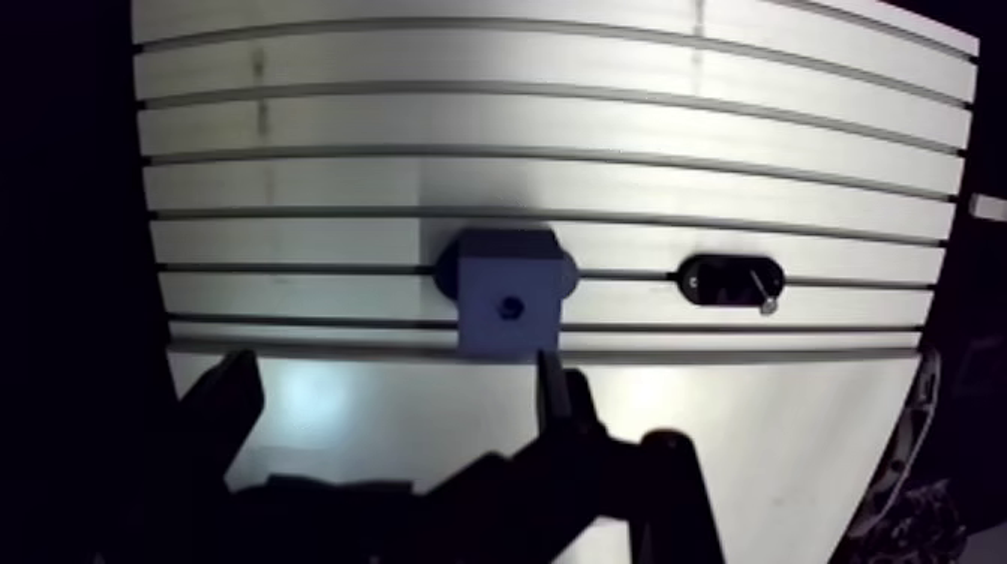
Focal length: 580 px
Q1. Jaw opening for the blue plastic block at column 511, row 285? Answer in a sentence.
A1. Side to side, the width of the blue plastic block at column 511, row 285 is about 77 millimeters.

